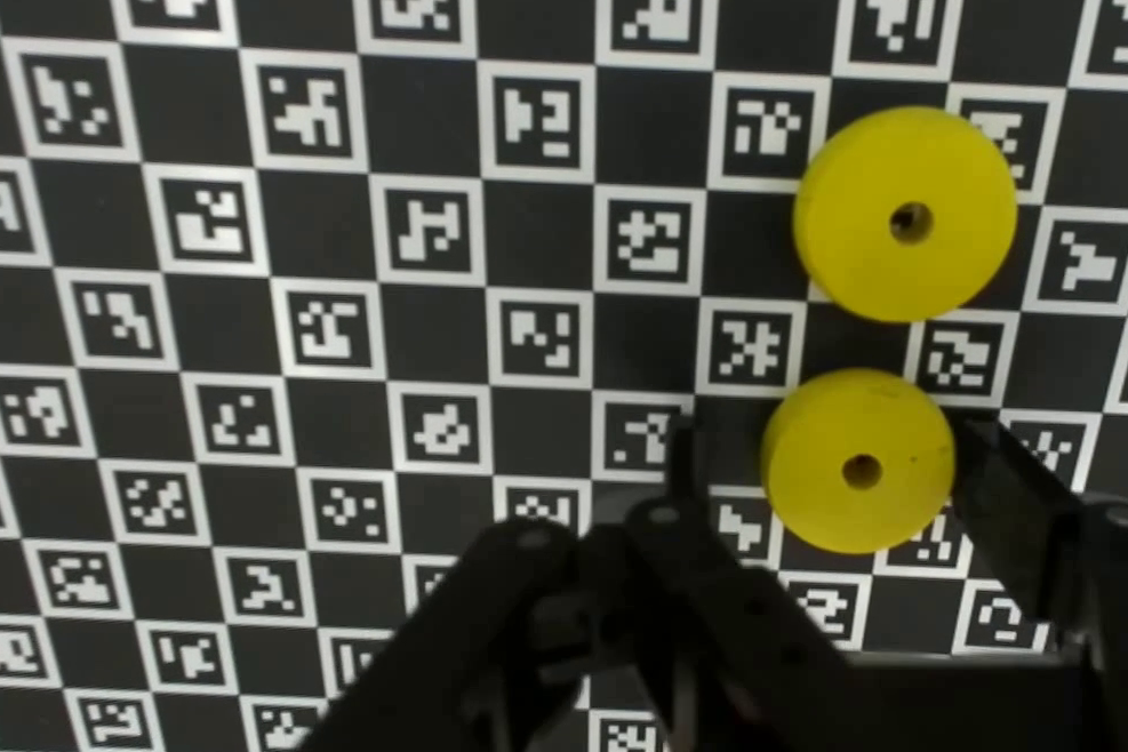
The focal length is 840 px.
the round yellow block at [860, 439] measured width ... 1.4 inches
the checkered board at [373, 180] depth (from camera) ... 5.9 inches
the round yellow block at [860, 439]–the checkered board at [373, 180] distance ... 3.9 inches
